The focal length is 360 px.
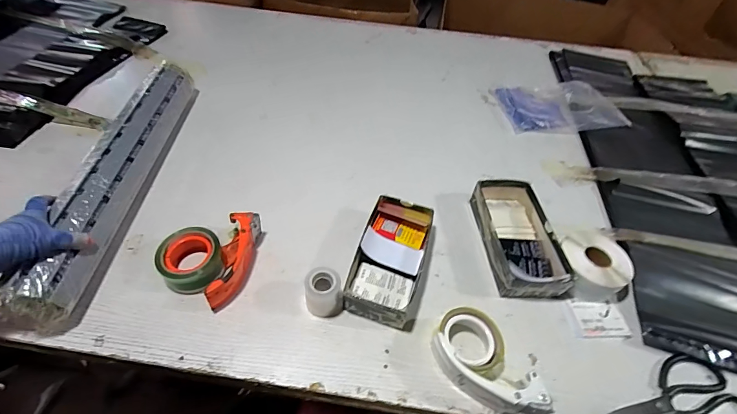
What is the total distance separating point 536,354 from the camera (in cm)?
55.9

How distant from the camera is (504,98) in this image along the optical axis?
0.978 m

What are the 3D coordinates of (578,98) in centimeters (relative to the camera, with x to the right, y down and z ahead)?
(56.3, -29.4, 99.6)

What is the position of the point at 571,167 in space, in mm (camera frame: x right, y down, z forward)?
(450, -89, 828)

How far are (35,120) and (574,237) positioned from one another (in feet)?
3.615

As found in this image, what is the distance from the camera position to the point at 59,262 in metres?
0.487

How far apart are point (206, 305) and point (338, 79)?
844 millimetres

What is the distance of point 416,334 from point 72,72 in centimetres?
99.8

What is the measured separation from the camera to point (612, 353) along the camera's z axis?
0.566 meters

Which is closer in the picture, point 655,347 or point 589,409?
point 589,409

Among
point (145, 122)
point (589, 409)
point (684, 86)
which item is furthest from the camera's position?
point (684, 86)

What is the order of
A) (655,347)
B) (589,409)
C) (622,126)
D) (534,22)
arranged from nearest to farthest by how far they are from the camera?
(589,409)
(655,347)
(622,126)
(534,22)

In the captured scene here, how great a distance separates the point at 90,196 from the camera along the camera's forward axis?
1.844ft

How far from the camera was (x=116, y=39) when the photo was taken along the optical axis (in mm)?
998

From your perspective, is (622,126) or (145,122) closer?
(145,122)

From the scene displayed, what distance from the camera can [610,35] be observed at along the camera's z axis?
5.423 ft

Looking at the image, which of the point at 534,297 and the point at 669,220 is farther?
the point at 669,220

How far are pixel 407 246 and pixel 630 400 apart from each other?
0.368 metres

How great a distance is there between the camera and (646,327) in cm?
59.0

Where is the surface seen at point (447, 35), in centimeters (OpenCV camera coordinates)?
(25.8, -56.5, 119.5)

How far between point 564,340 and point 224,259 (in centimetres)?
55.6

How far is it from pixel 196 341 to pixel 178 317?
0.169 feet

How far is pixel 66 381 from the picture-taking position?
3.664ft
